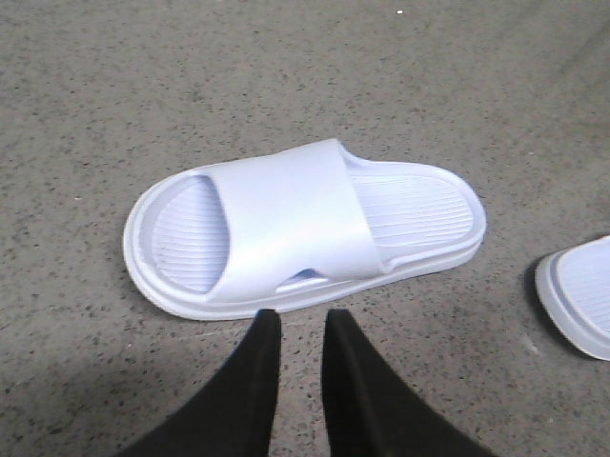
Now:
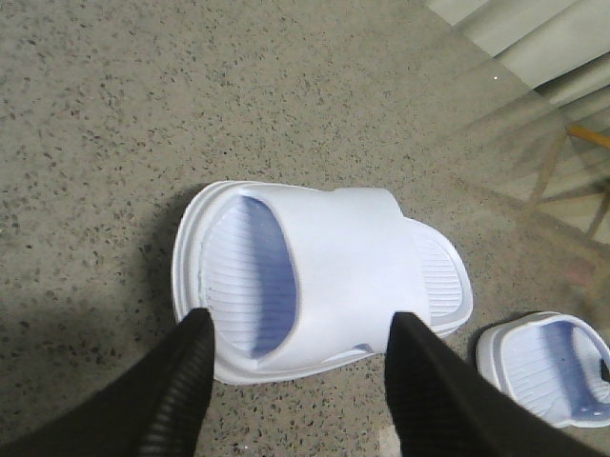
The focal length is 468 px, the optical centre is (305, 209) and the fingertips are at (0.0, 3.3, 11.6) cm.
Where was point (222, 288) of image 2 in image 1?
[181, 248]
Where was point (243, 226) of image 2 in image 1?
[201, 200]
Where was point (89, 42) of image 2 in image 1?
[77, 101]
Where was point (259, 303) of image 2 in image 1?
[220, 254]
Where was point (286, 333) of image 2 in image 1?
[223, 270]
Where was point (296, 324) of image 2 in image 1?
[228, 261]
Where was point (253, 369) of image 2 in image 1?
[203, 302]
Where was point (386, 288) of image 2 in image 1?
[319, 223]
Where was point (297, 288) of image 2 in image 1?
[231, 233]
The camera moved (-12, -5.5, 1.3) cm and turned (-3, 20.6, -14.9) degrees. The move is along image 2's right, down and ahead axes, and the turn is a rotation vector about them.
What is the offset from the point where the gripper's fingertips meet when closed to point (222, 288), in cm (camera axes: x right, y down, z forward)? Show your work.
Same point in image 1: (181, 248)
Lens distortion: small
With the camera's turn undone = (181, 248) rotated by (3, -20.6, 14.9) degrees = (-30, 164)
Disparity in x = -30 - 222 = -252 px
Pixels from centre = -30 - 305 = -335 px
Depth = (focal length * move right - pixels from centre * move ahead) / disparity = (468 * (-12) - (-335) * 1.3) / (-252) = (-5616 - (-435.5)) / (-252) = -5180.5 / (-252) = 20.6 cm
Right of the camera = (x - centre x) * depth / focal length = (222 - 305) * 20.6 / 468 = -3.7 cm
Down from the camera = (y - centre y) * depth / focal length = (288 - 209) * 20.6 / 468 = 3.5 cm
Offset = (right, down, depth) - fingertips = (-3.7, 3.5, 20.6) - (0.0, 3.3, 11.6) = (-3.7, 0.2, 9.0) cm
If I closed now, would that point be between the fingertips? no
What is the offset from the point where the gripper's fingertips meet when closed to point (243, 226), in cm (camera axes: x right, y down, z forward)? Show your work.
Same point in image 1: (201, 200)
Lens distortion: small
With the camera's turn undone = (201, 200) rotated by (3, -20.6, 14.9) degrees = (12, 117)
Disparity in x = 12 - 243 = -231 px
Pixels from centre = 12 - 305 = -293 px
Depth = (focal length * move right - pixels from centre * move ahead) / disparity = (468 * (-12) - (-293) * 1.3) / (-231) = (-5616 - (-380.9)) / (-231) = -5235.1 / (-231) = 22.7 cm
Right of the camera = (x - centre x) * depth / focal length = (243 - 305) * 22.7 / 468 = -3.0 cm
Down from the camera = (y - centre y) * depth / focal length = (226 - 209) * 22.7 / 468 = 0.8 cm
Offset = (right, down, depth) - fingertips = (-3.0, 0.8, 22.7) - (0.0, 3.3, 11.6) = (-3.0, -2.5, 11.1) cm
If I closed now, would that point be between the fingertips? no
